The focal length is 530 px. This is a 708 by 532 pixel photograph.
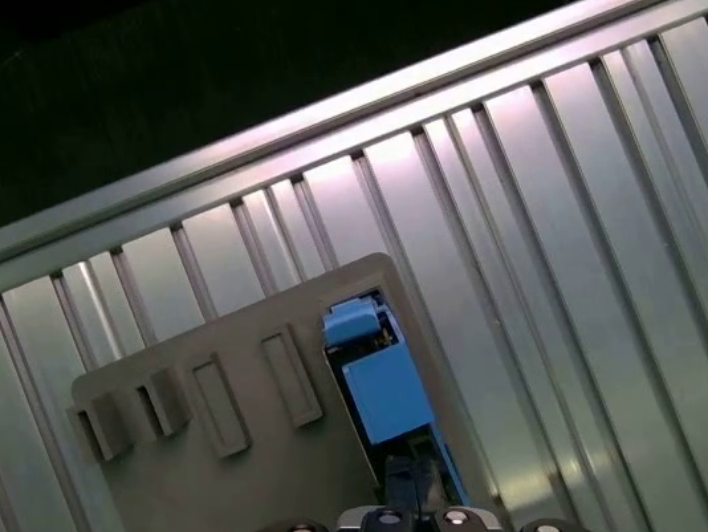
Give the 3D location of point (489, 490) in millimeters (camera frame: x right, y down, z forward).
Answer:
(83, 136, 316)

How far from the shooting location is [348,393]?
6.48 inches

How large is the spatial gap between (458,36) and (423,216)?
92.0cm

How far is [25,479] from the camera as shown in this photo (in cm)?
32.5

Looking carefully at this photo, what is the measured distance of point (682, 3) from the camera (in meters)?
0.313

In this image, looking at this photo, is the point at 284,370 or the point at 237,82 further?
the point at 237,82

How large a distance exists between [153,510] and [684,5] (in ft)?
1.471

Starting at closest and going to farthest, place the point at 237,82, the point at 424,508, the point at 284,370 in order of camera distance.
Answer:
the point at 424,508 → the point at 284,370 → the point at 237,82

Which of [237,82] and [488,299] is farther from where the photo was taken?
[237,82]

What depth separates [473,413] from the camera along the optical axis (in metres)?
0.316

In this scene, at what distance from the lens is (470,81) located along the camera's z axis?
31.8cm

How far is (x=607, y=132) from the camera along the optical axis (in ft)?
1.033

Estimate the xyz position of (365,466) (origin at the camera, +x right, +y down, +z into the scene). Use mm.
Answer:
(7, 118, 311)

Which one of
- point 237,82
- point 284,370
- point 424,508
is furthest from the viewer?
point 237,82

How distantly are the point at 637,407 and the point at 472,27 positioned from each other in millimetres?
987

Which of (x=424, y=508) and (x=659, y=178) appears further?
(x=659, y=178)

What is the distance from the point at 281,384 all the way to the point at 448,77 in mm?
210

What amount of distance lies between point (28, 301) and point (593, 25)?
389 millimetres

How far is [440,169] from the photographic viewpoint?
1.043 ft

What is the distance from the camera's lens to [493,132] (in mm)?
318

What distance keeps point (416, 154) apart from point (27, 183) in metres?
1.106

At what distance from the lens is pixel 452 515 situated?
0.114m

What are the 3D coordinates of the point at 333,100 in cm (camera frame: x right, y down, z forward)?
(-1.2, -10.1, 32.0)
